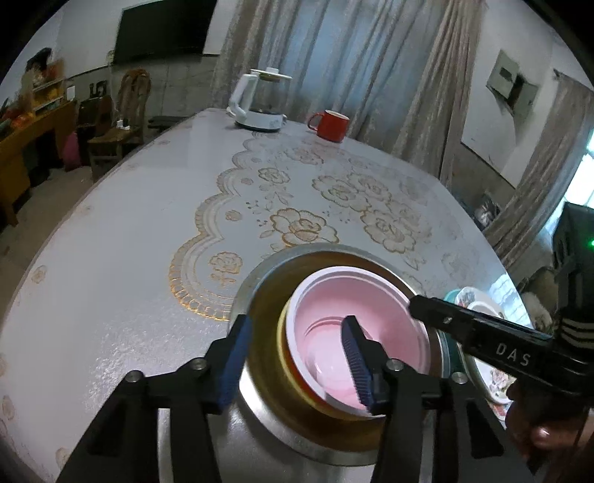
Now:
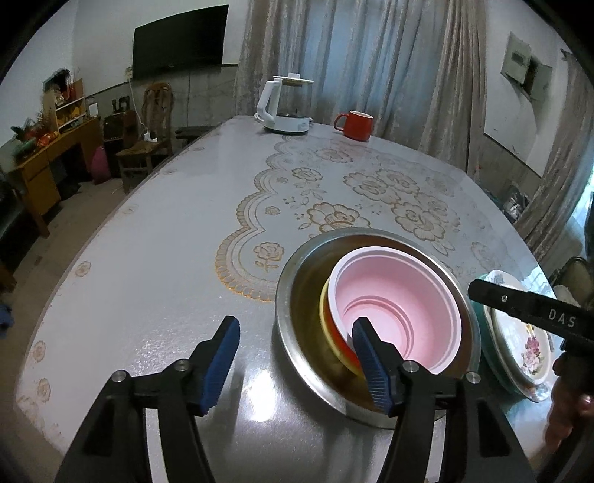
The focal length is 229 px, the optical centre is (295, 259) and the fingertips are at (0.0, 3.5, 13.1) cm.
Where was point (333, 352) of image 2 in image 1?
[288, 381]
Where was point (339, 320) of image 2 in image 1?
[294, 346]
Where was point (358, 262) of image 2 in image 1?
[324, 283]
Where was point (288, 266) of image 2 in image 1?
[247, 282]
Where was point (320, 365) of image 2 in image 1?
[272, 397]
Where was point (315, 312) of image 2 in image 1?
[272, 336]
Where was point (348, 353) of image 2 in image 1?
[302, 383]
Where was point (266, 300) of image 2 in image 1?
[221, 318]
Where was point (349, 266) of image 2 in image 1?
[313, 286]
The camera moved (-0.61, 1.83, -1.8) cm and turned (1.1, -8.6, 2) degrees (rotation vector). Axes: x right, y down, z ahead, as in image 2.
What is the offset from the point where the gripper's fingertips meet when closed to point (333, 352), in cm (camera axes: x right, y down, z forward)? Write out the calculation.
Match in image 1: (288, 381)
Lens distortion: too large to triangulate
Depth ≈ 13.1 cm
Right of the camera ≈ 2.4 cm
Down from the camera ≈ 5.8 cm
From the fingertips = (right, down, depth) - fingertips = (2.4, 5.8, 13.1) - (0.0, 3.5, 13.1) = (2.4, 2.3, 0.0) cm
Would the fingertips close on that exact spot? no
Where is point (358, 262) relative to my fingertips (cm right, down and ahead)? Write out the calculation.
Match in image 1: (324, 283)
Lens distortion: small
With the camera's turn undone = (324, 283) rotated by (-1.1, 8.6, -2) degrees = (361, 287)
Disparity in y = 287 - 262 = 25 px
Pixels from centre = 287 - 259 = 28 px
Depth = (focal length * move down - pixels from centre * move ahead) / disparity = (229 * 1.83 - 28 * (-1.8)) / 25 = (419.07 - (-50.4)) / 25 = 469.47 / 25 = 18.8 cm
Right of the camera ≈ 5.4 cm
Down from the camera ≈ 0.3 cm
From the fingertips = (right, down, depth) - fingertips = (5.4, 0.3, 18.8) - (0.0, 3.5, 13.1) = (5.4, -3.2, 5.7) cm
Would the fingertips close on that exact spot? no
